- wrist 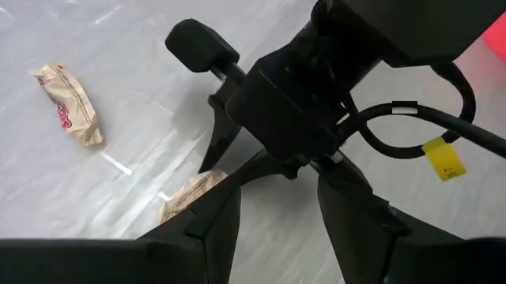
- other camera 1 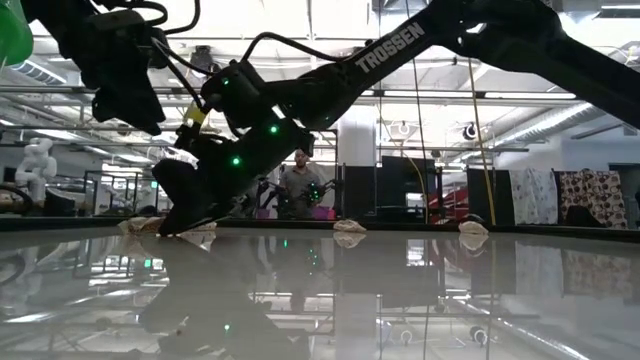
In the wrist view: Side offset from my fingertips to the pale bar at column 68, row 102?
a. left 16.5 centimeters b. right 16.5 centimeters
a.
